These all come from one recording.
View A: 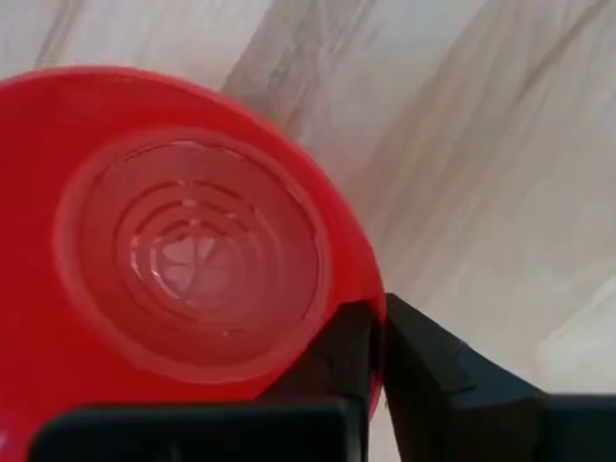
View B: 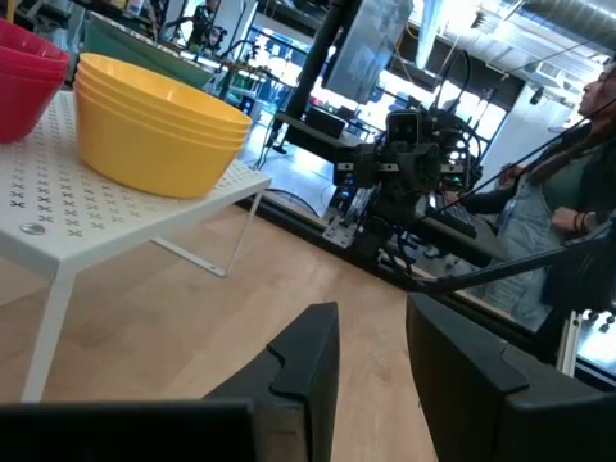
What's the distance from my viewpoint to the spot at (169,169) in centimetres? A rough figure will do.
29
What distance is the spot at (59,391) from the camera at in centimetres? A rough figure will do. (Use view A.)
13
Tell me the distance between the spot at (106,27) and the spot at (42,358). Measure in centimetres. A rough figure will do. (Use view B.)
28
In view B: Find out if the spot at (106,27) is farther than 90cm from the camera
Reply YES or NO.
NO
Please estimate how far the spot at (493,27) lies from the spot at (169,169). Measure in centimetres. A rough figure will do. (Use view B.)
437
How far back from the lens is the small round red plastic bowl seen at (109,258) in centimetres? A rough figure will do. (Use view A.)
14
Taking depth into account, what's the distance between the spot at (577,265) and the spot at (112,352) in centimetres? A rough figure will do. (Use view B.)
73
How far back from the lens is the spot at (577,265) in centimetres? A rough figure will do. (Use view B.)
70
